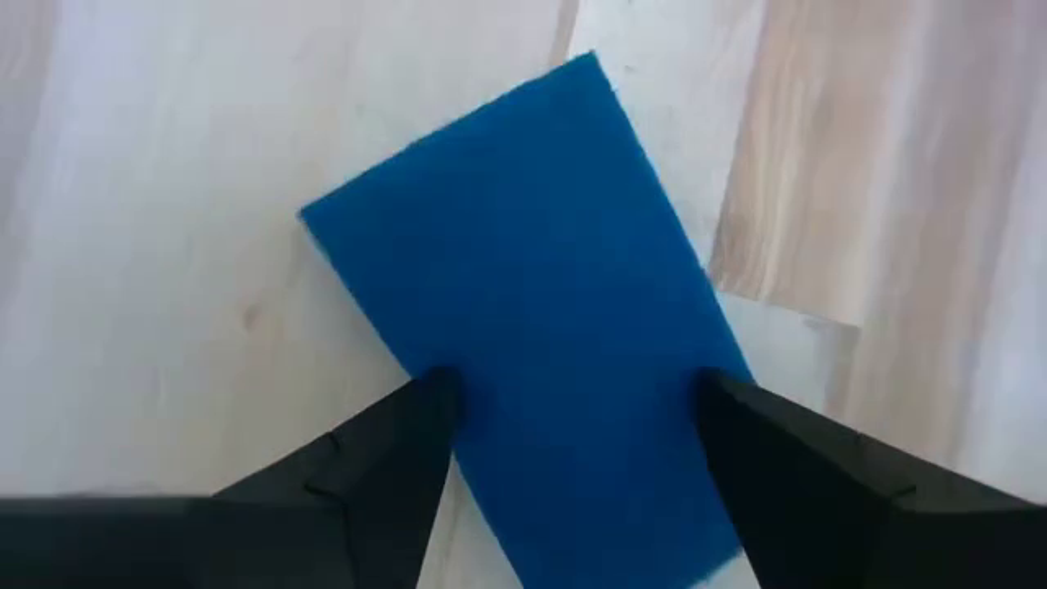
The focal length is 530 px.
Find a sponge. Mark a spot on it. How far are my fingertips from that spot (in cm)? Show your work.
Where the fingertips would meet: pixel (575, 386), depth ≈ 10.9 cm
Sponge: pixel (540, 328), depth ≈ 9.7 cm
Ahead = object depth − fingertip depth = 9.7 − 10.9 = -1.2 cm
Right of the fingertips ≈ -0.7 cm
Down from the fingertips ≈ -1.3 cm
Distance = √(ahead² + right² + down²) = √((-1.2)² + (-0.7)² + (-1.3)²) = 1.9 cm
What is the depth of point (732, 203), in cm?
10.0
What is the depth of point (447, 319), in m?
0.094
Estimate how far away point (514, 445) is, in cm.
9.9
